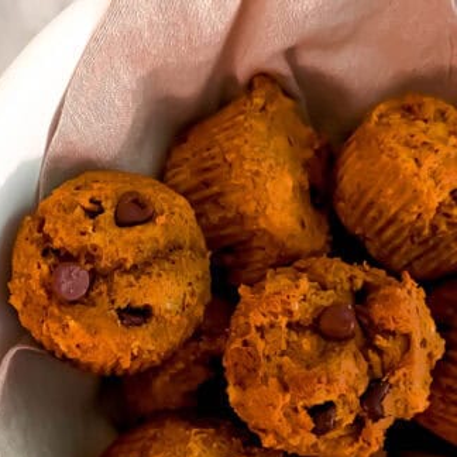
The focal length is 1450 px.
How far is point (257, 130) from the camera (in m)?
0.360
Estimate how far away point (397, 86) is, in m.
0.380
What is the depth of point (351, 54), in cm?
37.7
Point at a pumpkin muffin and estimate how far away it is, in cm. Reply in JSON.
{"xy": [329, 356], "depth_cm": 32.5}
